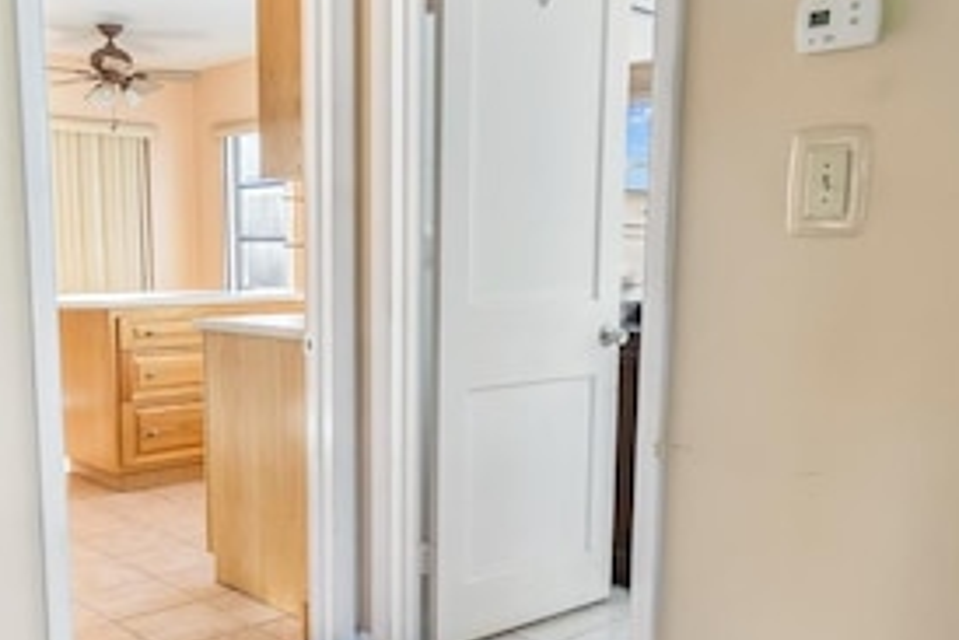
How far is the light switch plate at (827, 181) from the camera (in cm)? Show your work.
Opposite edges: (829, 127), (829, 235)
Real size ≈ 18.2 cm
Size in the image = 235 - 127 = 108 px
Focal length ≈ 1000 px
Depth = focal length × real size / size in the image = 1000 × 18.2 / 108 = 168.5 cm
